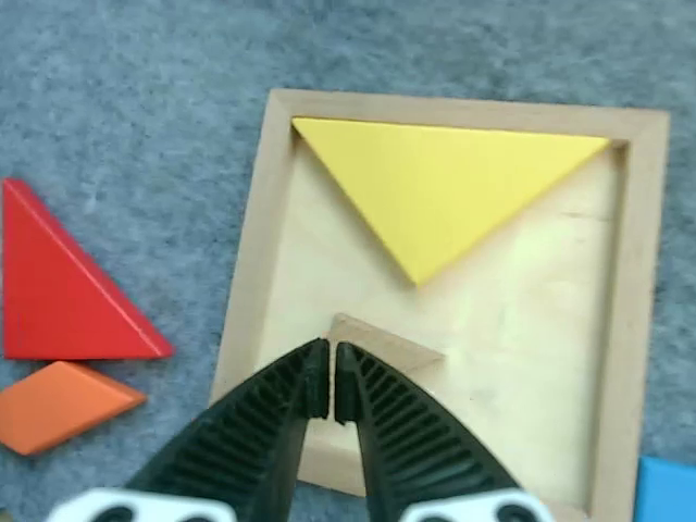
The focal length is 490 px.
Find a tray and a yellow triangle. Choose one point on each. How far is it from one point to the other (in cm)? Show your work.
Tray: at (253, 272), depth ~ 15.7 cm
Yellow triangle: at (439, 196), depth ~ 14.5 cm
Difference in the image plane ~ 6.2 cm
Depth difference = 15.7 - 14.5 = 1.2 cm
Straight-line distance = sqrt(difference in the image plane**2 + depth difference**2) = sqrt(6.2**2 + 1.2**2) = 6.3 cm
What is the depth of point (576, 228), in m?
0.142
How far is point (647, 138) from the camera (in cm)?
13.6
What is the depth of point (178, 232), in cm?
17.4
